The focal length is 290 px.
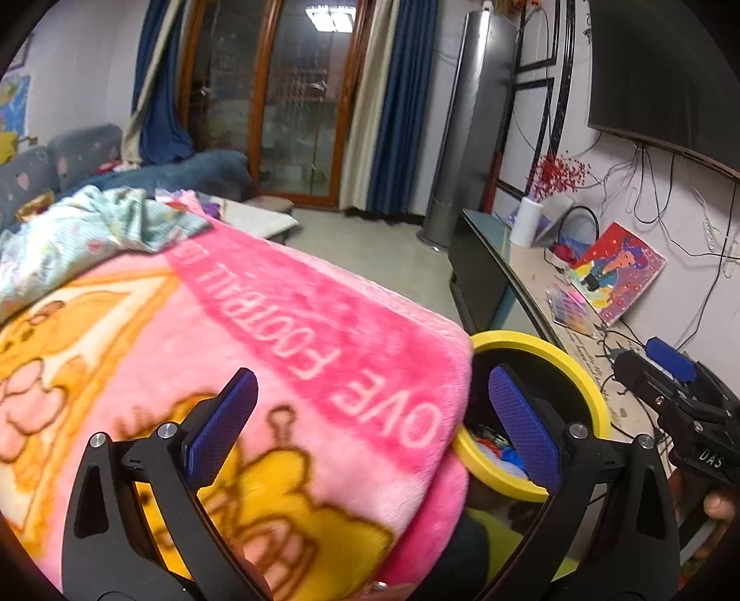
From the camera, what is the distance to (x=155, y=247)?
37.2 cm

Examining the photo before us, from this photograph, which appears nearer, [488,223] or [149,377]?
[149,377]

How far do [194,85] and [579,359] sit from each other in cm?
324.3

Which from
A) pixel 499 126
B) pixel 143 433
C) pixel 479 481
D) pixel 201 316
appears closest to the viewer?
pixel 143 433

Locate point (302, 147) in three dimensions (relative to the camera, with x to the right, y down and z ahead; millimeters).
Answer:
(-587, -1294, 2220)

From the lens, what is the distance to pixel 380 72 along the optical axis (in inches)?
60.89

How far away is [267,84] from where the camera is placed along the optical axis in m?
1.84

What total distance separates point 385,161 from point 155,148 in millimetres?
1921

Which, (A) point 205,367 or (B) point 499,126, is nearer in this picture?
(A) point 205,367

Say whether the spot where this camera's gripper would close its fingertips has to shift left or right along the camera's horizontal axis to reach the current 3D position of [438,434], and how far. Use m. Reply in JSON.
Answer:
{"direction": "right", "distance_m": 0.057}

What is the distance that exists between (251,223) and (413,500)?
91.1cm

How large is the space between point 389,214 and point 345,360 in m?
2.14

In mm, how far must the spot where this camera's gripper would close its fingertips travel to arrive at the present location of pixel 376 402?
115

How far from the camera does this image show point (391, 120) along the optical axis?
1.75 m

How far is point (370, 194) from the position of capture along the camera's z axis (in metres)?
2.06

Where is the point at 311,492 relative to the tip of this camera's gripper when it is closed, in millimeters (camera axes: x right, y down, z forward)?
(-39, 99, 25)

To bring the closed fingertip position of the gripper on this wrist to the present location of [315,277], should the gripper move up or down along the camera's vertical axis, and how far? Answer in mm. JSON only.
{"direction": "up", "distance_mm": 58}

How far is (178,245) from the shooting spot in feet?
1.34

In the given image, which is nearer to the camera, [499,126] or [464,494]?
[464,494]

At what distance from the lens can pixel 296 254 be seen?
0.43 meters

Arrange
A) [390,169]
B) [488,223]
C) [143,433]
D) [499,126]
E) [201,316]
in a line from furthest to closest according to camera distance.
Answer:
[390,169]
[499,126]
[488,223]
[201,316]
[143,433]

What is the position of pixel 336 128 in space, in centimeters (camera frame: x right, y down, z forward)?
(-27.8, -139.3, 209.7)

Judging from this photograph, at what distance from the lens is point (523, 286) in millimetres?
754

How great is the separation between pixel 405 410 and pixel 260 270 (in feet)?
0.90

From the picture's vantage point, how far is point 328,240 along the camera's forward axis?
1.85m

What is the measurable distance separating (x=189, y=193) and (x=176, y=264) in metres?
0.41

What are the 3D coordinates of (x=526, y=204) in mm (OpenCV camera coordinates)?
(622, -357, 968)
